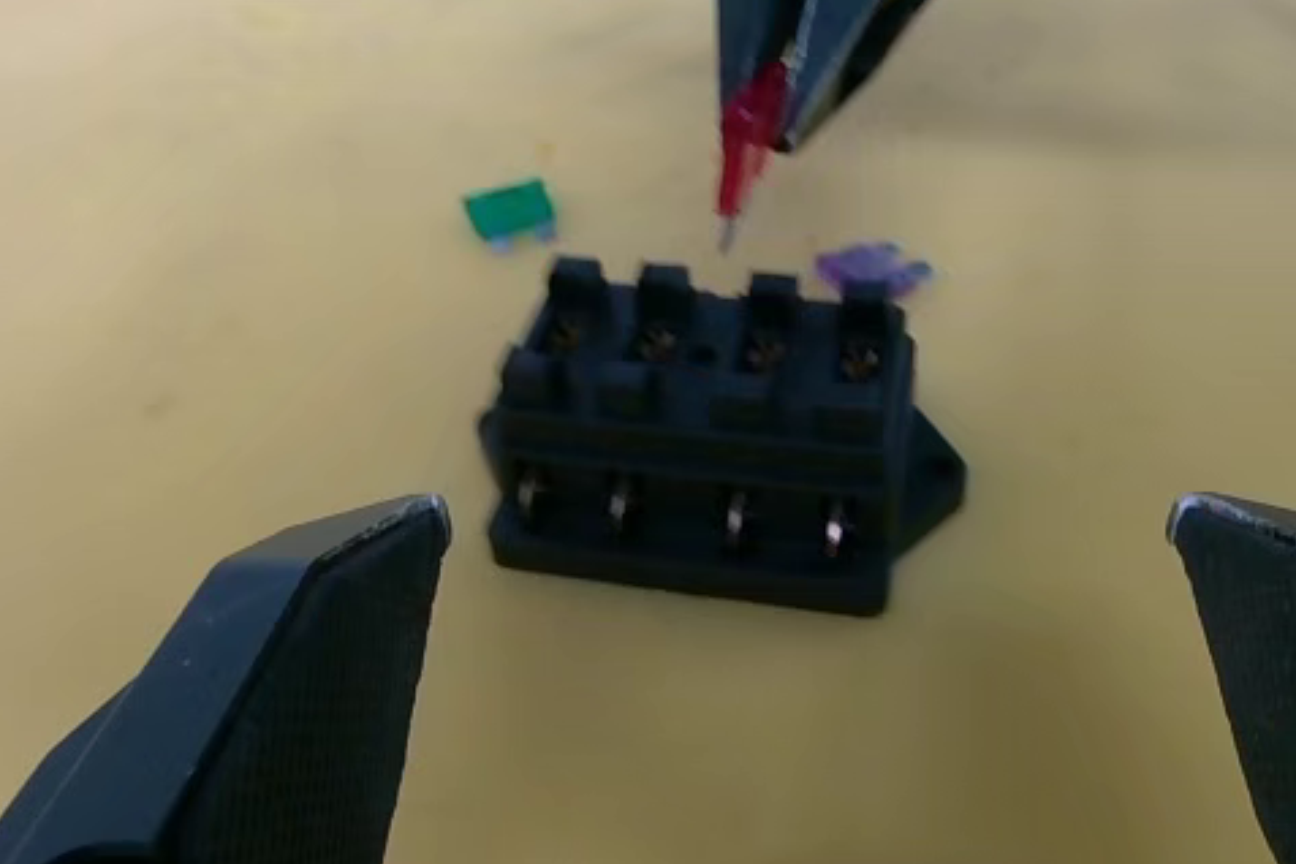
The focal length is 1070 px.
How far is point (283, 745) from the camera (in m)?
0.067
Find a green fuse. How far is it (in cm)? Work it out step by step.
Position in the image: (506, 216)
Edges: (474, 225), (553, 207)
Span in pixels = sqrt((553 - 474)^2 + (225 - 207)^2) = 81 px
Physical span ≈ 1.8 cm
Distance = focal length * physical span / span in pixels = 1070 * 1.8 / 81 = 23.8 cm
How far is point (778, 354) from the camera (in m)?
0.167
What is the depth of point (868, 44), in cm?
13.0
